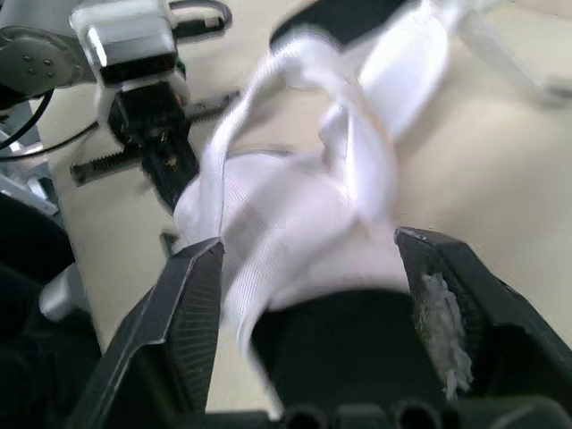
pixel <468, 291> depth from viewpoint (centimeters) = 6.5
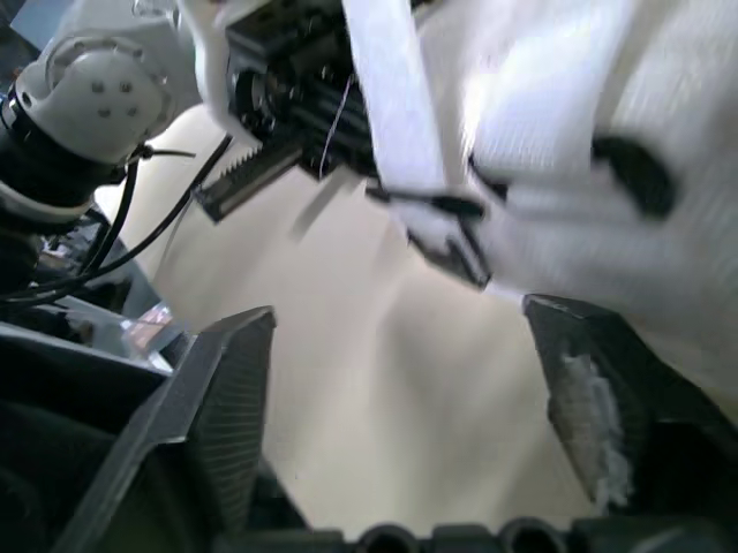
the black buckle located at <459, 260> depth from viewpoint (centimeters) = 10.3
